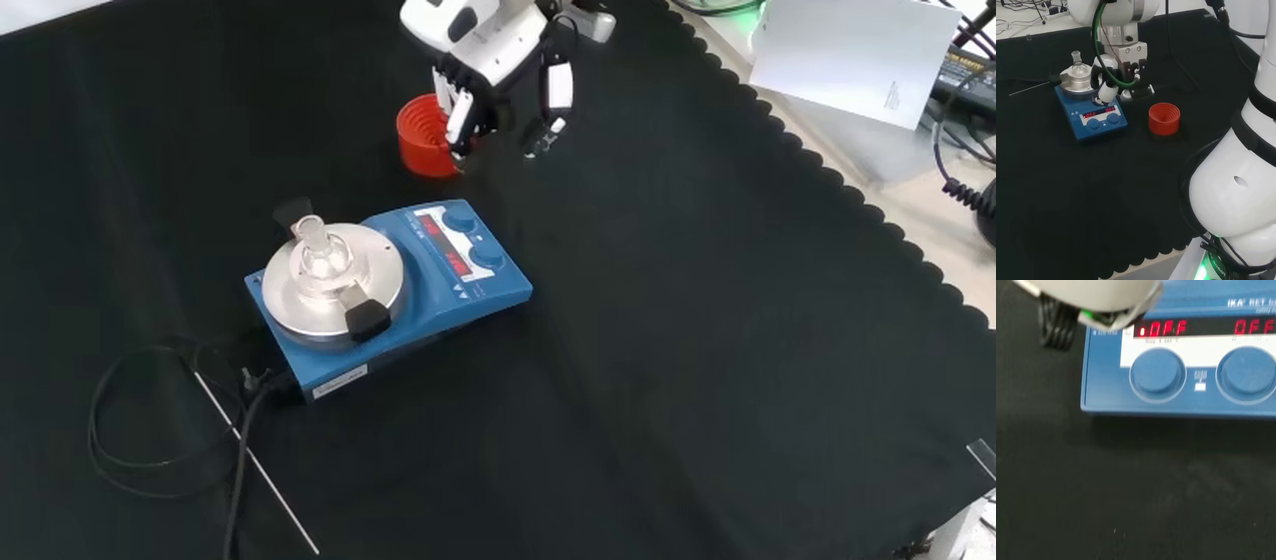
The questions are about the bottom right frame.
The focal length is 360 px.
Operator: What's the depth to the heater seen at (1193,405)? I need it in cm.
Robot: 24.4 cm
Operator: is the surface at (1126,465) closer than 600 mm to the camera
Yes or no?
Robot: yes
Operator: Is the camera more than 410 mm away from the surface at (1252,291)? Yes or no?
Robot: no
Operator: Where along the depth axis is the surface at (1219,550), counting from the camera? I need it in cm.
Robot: 22.5 cm
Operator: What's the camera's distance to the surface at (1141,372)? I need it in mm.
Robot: 248 mm
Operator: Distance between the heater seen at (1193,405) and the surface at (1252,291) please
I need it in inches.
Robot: 3.8 in
